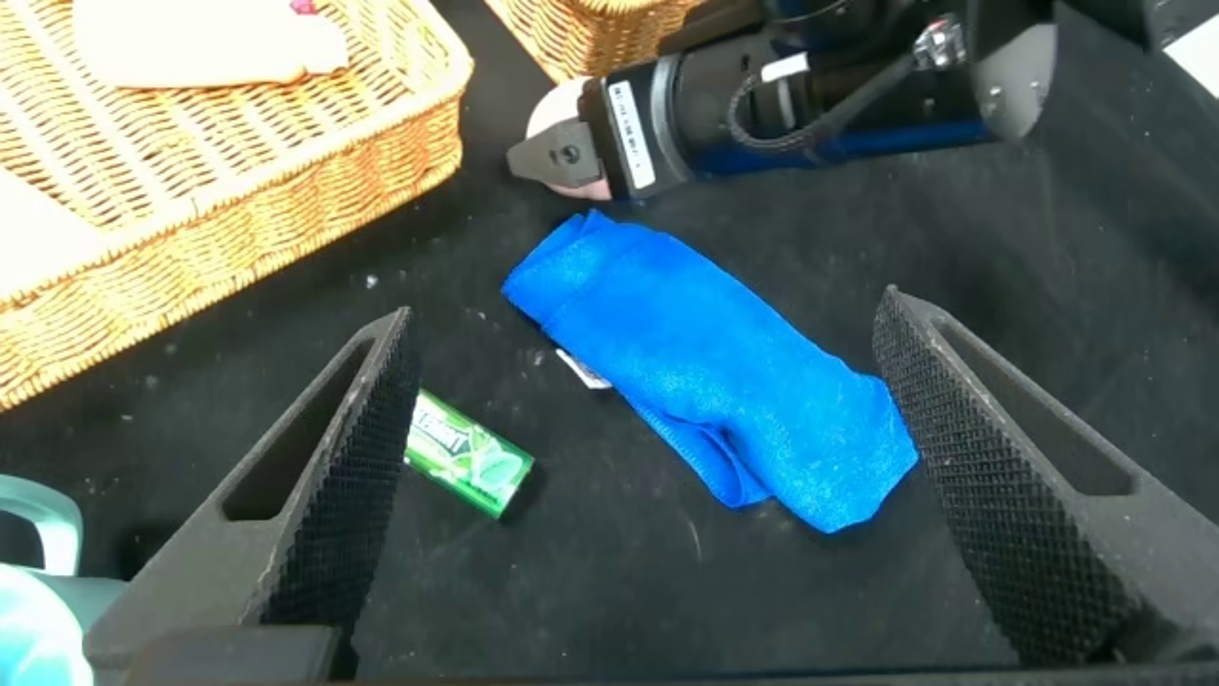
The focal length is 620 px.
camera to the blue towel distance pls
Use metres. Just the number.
0.266

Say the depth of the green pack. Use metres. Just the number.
0.266

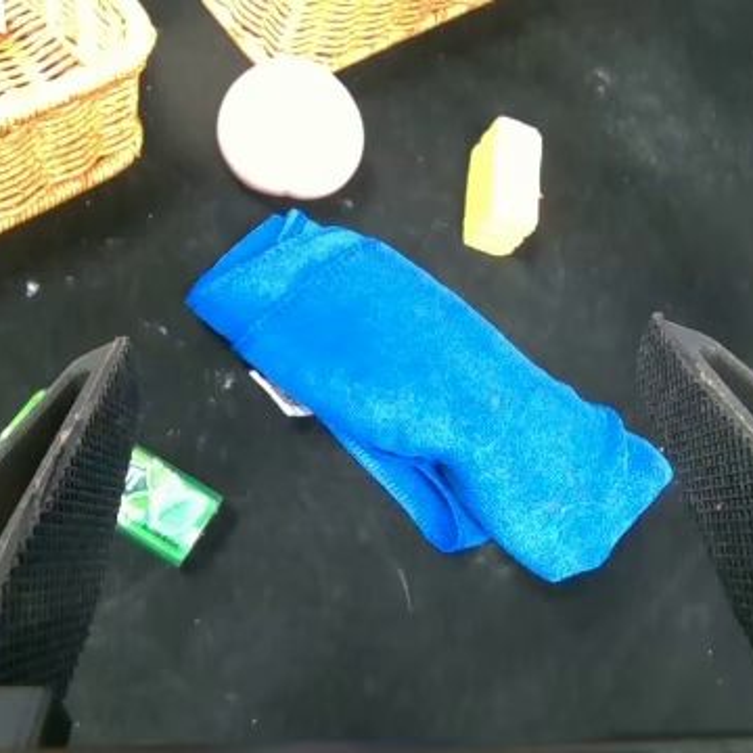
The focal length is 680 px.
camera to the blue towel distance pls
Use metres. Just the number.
0.259

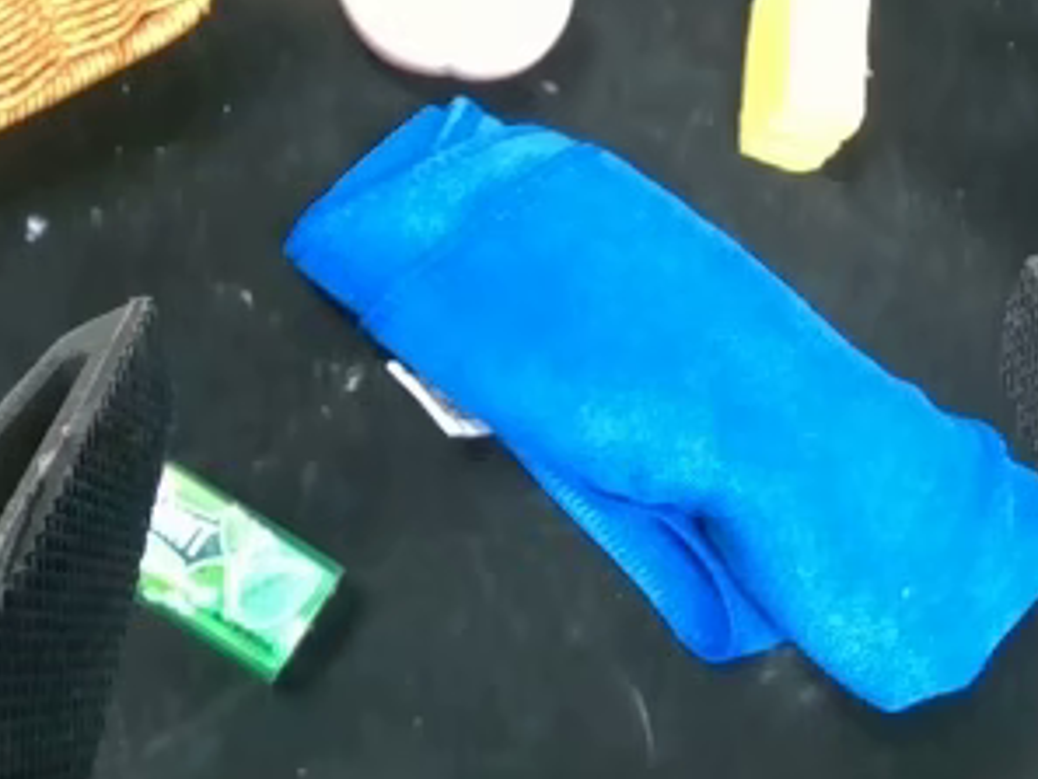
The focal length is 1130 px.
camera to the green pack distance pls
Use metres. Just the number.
0.257

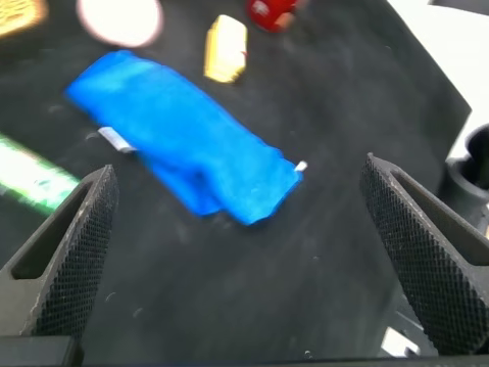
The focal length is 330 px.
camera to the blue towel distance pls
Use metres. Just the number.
0.271

